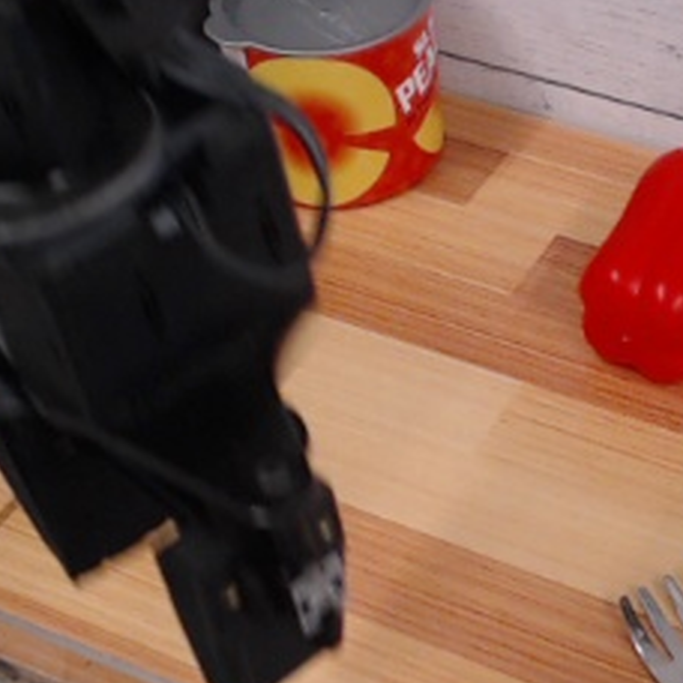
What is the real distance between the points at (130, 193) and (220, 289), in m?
0.033
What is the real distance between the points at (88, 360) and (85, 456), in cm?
6.7
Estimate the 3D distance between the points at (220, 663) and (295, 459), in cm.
4.8
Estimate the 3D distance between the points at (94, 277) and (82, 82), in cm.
3.1
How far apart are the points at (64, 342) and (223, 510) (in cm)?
3.7
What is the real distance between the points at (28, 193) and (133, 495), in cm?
10.7
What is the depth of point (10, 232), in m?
0.263
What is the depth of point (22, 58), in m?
0.249
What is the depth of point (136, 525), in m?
0.368
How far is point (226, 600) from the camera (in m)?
0.297
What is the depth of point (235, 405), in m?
0.297
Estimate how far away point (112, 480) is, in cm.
35.7
